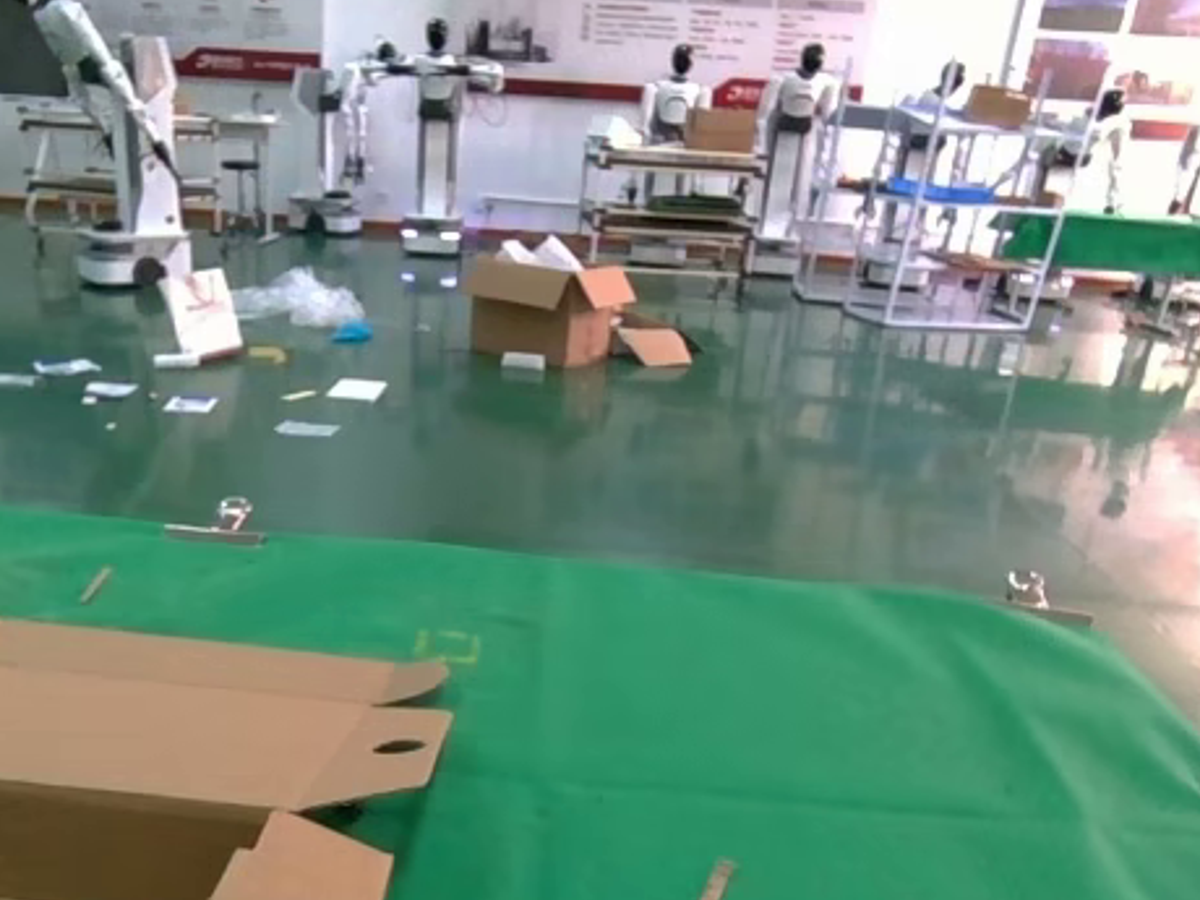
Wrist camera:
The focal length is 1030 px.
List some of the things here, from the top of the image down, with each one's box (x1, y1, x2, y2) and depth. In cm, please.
open brown cardboard box: [683, 107, 759, 157]; 541.2 cm
open brown cardboard box: [464, 256, 634, 368]; 391.6 cm
clear plastic bag: [232, 269, 365, 329]; 465.6 cm
metal binder clip: [164, 496, 263, 545]; 78.3 cm

